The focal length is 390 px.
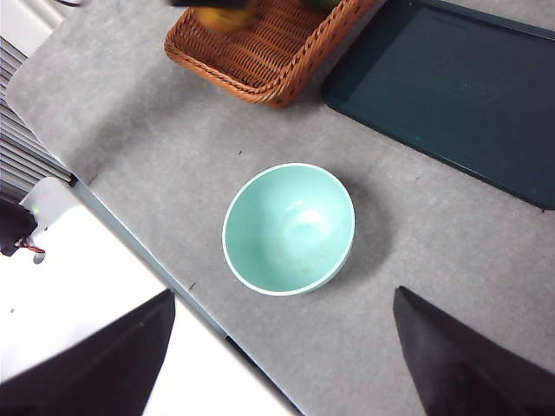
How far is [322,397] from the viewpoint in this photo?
324mm

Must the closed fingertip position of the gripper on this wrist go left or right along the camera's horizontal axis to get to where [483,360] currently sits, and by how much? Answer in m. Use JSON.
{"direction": "right", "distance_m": 0.039}

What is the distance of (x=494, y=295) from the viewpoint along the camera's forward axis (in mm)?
310

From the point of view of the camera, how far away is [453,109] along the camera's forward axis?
0.376 m

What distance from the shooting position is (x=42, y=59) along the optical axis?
2.174 ft

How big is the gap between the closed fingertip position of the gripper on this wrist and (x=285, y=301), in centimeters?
25.1

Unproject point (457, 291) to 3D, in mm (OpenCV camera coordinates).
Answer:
(141, 69, 320)

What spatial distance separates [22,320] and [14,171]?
4.179ft

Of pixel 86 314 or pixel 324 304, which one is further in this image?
pixel 86 314

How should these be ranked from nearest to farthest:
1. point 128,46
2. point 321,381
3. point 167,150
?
point 321,381 < point 167,150 < point 128,46

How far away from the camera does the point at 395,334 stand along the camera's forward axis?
324 millimetres

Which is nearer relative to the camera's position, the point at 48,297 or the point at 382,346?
the point at 382,346

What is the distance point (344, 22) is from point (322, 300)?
0.948 feet

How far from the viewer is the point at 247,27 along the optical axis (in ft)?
1.672

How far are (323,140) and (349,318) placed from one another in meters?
0.185

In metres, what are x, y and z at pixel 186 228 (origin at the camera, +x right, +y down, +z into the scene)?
(-0.109, 0.024, 0.434)

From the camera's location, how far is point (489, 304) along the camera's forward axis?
12.15 inches

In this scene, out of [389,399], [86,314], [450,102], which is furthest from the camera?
[86,314]

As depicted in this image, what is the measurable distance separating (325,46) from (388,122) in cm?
10.7

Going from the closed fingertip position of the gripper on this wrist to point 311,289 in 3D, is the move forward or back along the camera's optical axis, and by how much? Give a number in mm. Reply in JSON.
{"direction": "forward", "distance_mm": 180}

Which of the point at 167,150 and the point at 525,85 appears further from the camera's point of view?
the point at 167,150

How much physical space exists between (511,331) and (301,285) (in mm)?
165

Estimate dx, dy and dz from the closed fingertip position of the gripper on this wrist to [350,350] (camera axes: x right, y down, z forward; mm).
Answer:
(55, 92, 207)

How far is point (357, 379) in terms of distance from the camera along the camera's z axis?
1.051 ft

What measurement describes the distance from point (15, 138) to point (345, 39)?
1432 mm

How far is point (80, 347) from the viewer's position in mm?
87

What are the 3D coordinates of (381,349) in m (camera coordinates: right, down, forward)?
(0.080, 0.118, 0.323)
